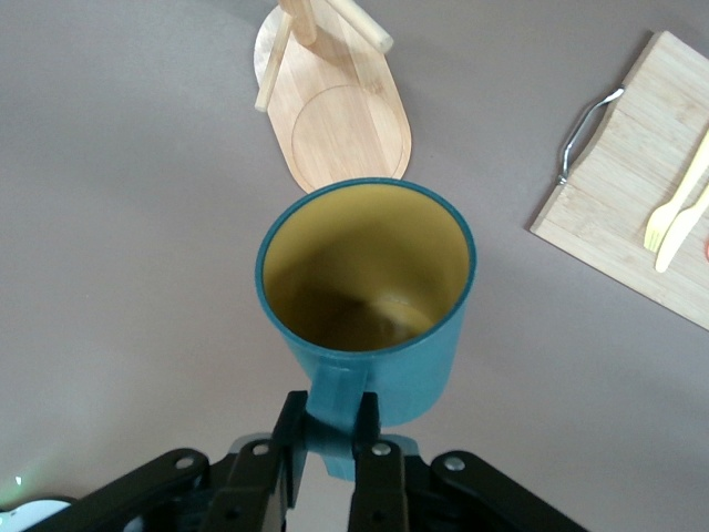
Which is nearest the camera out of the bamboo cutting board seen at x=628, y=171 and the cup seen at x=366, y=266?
The cup.

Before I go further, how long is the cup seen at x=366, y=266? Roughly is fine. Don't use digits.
Four inches.

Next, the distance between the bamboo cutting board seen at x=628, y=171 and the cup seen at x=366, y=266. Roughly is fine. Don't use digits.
Sixteen inches.

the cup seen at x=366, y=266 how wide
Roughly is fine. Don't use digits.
Three inches.

